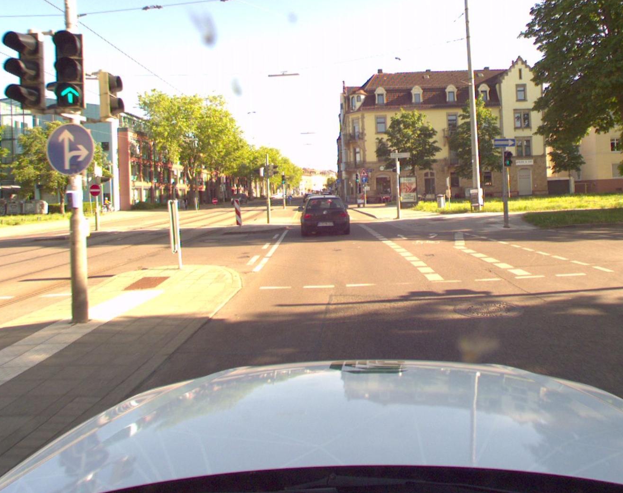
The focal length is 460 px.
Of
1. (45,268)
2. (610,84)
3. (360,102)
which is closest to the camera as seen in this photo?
(45,268)

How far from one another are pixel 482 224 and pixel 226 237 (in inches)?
386

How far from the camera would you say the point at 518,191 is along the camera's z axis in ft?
178

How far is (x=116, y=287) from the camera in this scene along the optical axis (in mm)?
8092

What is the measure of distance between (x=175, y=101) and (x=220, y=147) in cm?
1087

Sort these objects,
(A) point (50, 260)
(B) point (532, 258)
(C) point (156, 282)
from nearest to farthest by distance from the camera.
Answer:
(C) point (156, 282)
(B) point (532, 258)
(A) point (50, 260)

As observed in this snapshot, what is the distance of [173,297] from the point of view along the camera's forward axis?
7.00 m

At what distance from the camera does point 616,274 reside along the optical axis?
709cm

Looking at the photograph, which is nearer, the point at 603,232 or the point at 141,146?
the point at 603,232

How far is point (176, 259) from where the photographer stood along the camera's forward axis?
11551mm

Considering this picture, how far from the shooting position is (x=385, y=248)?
1183cm

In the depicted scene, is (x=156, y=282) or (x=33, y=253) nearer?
(x=156, y=282)

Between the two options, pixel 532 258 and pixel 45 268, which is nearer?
pixel 532 258

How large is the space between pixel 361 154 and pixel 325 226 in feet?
141

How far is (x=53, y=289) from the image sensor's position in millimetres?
8545

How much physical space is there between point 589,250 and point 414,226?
9.02m

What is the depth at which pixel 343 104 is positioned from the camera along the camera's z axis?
218ft

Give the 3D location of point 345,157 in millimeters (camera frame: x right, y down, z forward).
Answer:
(5553, -13805, 71214)

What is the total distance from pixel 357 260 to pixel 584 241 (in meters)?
5.86

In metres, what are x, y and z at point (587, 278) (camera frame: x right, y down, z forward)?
(4.36, 0.50, 6.92)

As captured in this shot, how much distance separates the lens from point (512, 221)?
17.9 meters

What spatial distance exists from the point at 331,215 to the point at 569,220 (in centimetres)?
862

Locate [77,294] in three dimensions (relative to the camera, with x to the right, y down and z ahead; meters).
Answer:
(-3.64, 0.69, 7.92)
